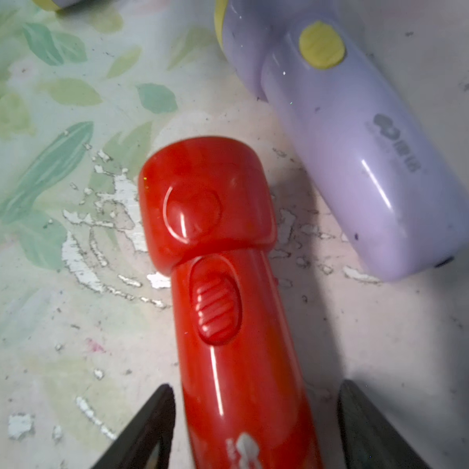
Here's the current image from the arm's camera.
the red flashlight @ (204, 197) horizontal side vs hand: left
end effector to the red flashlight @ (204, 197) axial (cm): 1.5
